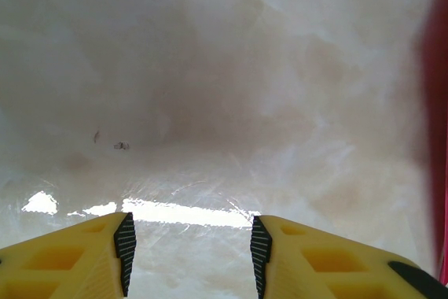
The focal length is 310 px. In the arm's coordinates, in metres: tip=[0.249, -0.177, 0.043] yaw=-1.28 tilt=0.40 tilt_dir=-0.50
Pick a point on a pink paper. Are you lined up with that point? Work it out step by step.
Pink paper: at (436, 121)
Where the gripper would land: (170, 186)
Error right in the image ≈ 0.136 m
Error up in the image ≈ 0.021 m
Image right, in the arm's axes = (cos(yaw), sin(yaw)) = (cos(-1.28), sin(-1.28)) = (0.287, -0.958)
Image up, in the arm's axes = (-sin(yaw), cos(yaw)) = (0.958, 0.287)
Move = error right × image right + error up × image up = 0.136 × (0.287, -0.958) + 0.021 × (0.958, 0.287) = (0.059, -0.124) m
Goal = tip + move = (0.249, -0.177) + (0.059, -0.124) = (0.308, -0.301) m
Length of the move = √(0.059² + (-0.124)²) = 0.137 m
Lined up (within 0.02 m)? 0.137 ≥ 0.02, so no
